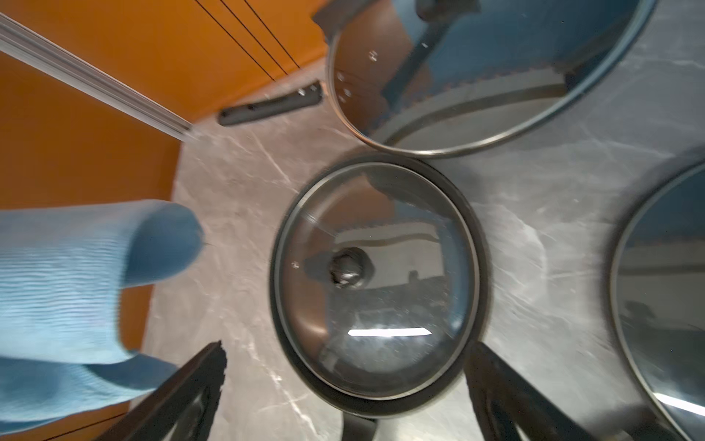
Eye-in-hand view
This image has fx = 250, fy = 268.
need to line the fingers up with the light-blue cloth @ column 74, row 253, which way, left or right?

Left

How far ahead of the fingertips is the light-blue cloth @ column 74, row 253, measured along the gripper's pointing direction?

About 50 millimetres

